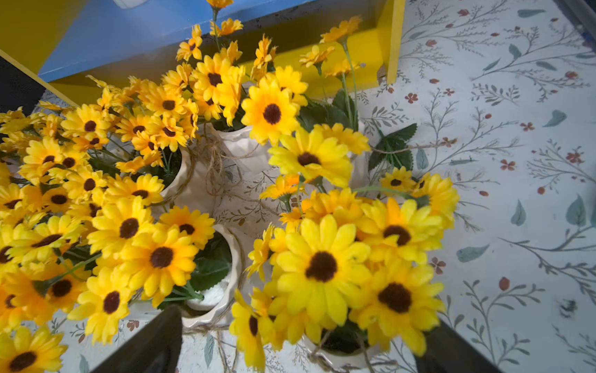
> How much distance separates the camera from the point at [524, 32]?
0.321 m
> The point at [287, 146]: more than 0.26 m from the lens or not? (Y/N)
N
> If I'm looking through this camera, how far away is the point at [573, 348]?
0.189 m
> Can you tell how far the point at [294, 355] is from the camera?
0.238 m
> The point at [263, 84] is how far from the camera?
0.153 m
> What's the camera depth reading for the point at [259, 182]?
0.337 m
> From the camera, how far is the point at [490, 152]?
0.270 m
